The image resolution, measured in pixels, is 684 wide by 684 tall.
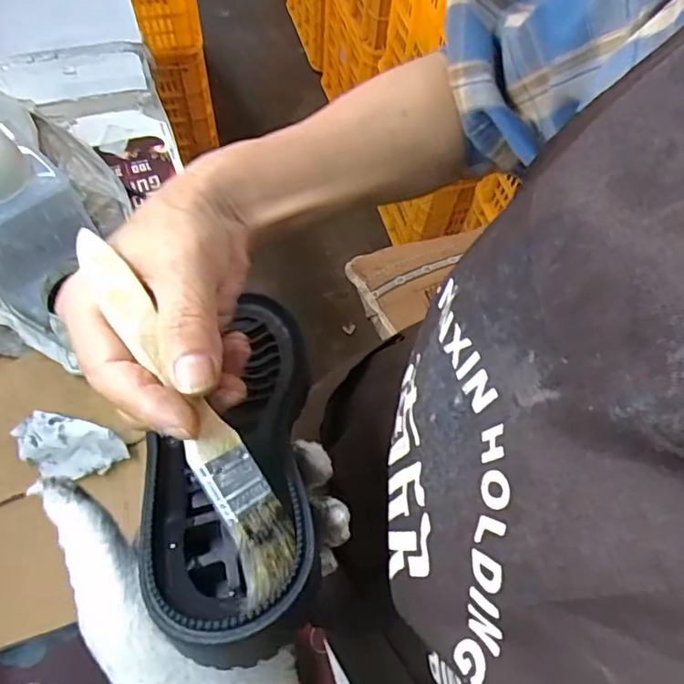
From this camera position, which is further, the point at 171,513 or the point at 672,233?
the point at 171,513

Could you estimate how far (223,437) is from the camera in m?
0.211

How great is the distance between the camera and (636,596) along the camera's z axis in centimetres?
12.9

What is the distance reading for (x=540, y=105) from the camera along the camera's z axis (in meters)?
0.308

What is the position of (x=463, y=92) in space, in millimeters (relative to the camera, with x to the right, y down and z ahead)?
(67, -136, 302)

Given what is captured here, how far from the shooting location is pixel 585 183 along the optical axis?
149mm

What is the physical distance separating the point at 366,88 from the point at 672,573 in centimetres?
28.6

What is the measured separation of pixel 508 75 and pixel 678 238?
23.0cm

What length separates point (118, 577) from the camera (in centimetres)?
21.5

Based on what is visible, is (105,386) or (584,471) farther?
(105,386)

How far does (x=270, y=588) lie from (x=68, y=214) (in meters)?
0.424

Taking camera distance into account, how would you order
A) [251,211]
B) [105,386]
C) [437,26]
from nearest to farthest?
[105,386] → [251,211] → [437,26]

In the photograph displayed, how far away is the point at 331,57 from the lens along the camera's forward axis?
181.0 centimetres

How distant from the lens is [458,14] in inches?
12.03

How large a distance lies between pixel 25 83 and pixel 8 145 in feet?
1.217

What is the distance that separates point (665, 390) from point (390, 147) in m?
0.231

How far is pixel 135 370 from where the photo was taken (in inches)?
8.01

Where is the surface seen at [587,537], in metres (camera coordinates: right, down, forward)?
(0.062, 0.050, 0.140)

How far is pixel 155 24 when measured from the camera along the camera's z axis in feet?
4.520

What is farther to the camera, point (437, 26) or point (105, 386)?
point (437, 26)

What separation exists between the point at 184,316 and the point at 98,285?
3.5 cm

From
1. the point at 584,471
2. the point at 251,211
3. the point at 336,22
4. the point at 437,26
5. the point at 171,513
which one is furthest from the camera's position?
the point at 336,22

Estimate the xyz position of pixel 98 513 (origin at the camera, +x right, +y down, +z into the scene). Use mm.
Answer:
(-102, 71, 230)
